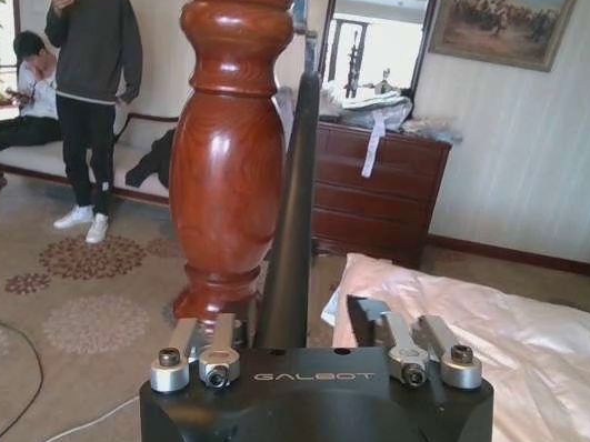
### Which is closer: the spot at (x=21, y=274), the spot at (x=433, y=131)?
The spot at (x=21, y=274)

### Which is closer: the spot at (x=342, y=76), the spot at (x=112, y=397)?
The spot at (x=112, y=397)

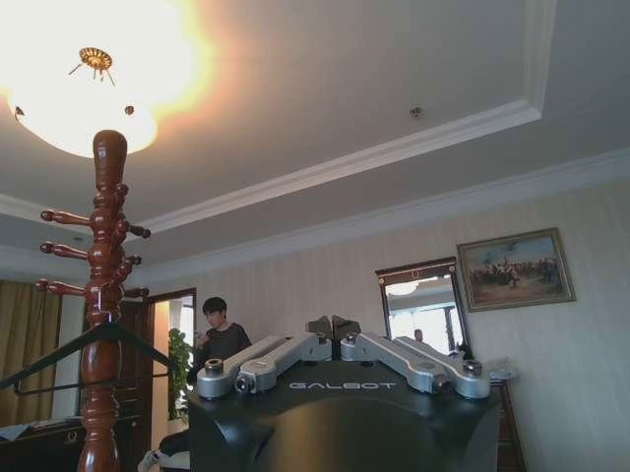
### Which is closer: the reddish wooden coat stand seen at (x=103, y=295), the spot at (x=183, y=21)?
The reddish wooden coat stand seen at (x=103, y=295)

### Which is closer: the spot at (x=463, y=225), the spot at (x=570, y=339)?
The spot at (x=570, y=339)

